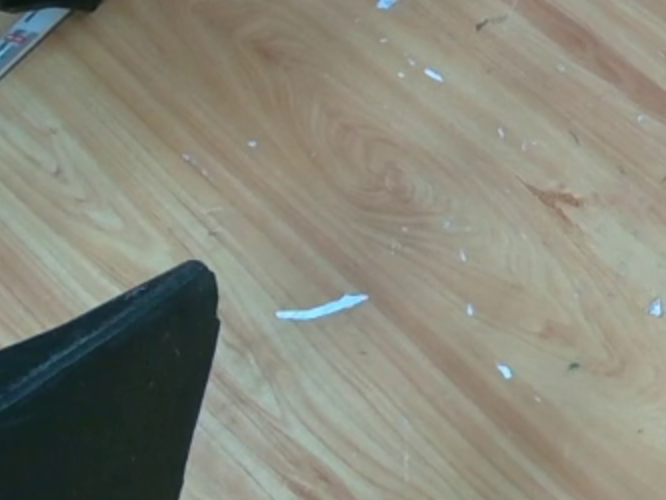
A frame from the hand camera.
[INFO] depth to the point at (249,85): 35.9 cm
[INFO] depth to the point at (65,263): 34.5 cm
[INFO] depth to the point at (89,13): 37.5 cm
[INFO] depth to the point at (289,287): 33.3 cm
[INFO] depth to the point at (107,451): 11.7 cm
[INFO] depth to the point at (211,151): 35.3 cm
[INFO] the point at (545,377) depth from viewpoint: 31.3 cm
